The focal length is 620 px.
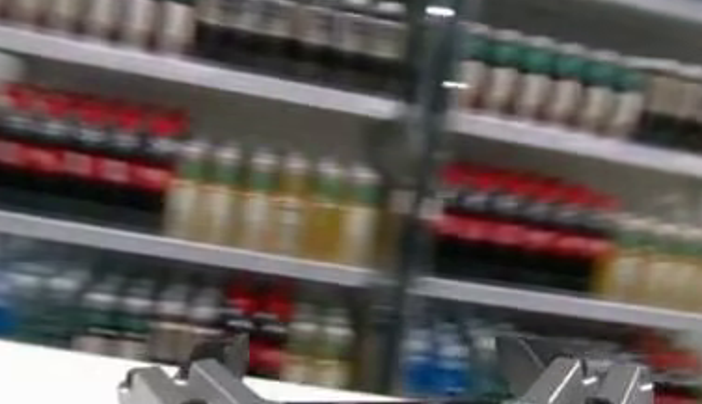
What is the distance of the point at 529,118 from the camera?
1367 millimetres

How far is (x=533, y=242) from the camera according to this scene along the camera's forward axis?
1359mm

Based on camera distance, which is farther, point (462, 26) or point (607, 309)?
point (607, 309)

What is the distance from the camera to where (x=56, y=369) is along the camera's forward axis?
527 mm

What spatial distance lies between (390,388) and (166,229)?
568 mm

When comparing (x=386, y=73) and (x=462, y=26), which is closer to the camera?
(x=462, y=26)

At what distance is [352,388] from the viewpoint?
1325 millimetres

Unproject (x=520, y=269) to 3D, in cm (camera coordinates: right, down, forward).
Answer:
(37.9, 15.0, 138.5)

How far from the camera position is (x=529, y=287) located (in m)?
1.366

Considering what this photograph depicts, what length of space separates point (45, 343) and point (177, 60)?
2.111 ft

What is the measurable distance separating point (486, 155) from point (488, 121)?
0.991ft

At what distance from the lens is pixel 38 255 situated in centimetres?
137.6

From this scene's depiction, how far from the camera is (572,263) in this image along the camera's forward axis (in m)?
1.393

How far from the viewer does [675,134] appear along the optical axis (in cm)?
142.0

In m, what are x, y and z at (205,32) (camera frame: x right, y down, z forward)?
(-0.299, -0.347, 1.252)

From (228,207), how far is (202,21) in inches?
15.13

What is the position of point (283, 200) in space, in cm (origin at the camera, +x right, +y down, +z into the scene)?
(-14.1, -0.4, 128.7)

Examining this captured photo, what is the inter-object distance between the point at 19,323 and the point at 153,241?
327mm

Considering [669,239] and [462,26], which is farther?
[669,239]

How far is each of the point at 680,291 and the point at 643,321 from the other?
4.67 inches

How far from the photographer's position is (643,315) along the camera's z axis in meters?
1.381
